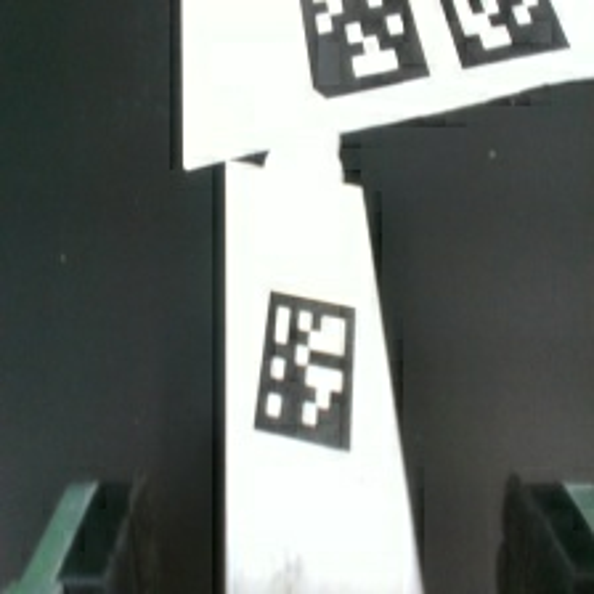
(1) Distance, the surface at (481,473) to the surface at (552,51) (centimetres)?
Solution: 11.7
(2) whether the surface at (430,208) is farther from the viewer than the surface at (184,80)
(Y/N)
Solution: N.
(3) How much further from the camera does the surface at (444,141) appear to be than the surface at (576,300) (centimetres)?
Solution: 2.4
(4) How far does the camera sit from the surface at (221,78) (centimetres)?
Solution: 17.3
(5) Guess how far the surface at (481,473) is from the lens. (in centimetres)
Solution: 11.6
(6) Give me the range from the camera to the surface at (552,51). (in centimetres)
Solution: 17.5
